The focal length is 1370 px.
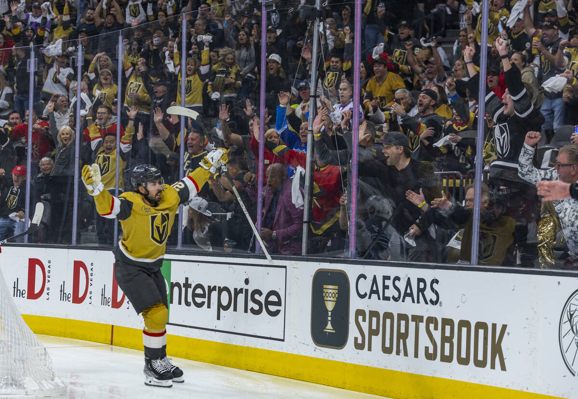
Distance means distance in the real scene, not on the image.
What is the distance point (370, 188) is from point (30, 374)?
2.47 m

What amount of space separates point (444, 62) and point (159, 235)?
2.34 metres

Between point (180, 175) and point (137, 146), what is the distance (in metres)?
0.95

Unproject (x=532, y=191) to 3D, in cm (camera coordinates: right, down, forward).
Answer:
(130, -4, 732)

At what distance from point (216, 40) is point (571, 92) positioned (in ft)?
14.6

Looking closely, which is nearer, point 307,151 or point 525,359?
point 525,359

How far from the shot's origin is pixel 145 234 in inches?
366

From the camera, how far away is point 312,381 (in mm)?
9102

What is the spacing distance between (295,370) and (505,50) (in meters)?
2.75

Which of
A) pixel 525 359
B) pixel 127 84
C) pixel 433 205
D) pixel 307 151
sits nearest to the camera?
pixel 525 359

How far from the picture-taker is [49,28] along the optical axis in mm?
17094

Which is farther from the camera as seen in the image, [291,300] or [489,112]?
[291,300]

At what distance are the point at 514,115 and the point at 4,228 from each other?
823 centimetres

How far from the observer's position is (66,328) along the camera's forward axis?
13.1 metres

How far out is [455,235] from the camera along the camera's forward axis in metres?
7.96

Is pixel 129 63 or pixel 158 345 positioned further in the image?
pixel 129 63

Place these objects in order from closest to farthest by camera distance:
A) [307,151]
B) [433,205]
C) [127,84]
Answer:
[433,205] < [307,151] < [127,84]

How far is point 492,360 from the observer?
23.6 ft

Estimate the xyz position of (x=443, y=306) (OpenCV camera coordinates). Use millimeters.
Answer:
(871, 598, 7727)

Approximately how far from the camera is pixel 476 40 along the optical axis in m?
8.05

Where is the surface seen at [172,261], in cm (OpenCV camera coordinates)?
(-97, 52, 1141)

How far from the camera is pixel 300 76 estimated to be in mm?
9852

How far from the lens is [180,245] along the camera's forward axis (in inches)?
450
